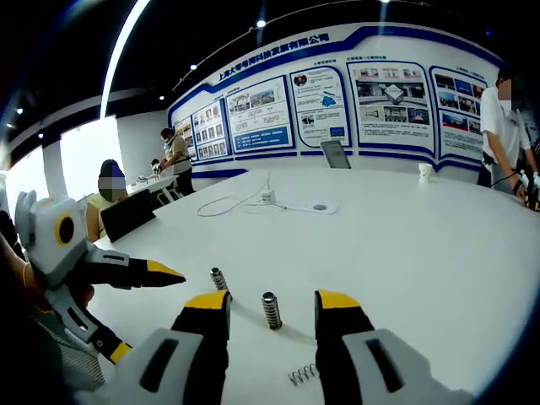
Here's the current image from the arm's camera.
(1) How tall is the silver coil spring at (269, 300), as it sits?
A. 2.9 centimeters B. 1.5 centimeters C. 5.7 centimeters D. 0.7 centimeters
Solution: C
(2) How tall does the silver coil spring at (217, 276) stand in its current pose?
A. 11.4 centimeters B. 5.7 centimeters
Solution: B
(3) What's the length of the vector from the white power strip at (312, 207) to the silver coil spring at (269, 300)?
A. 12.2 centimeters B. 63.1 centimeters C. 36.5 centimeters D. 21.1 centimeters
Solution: C
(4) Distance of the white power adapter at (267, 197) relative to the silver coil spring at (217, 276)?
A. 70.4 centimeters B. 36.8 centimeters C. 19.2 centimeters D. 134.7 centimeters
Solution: B
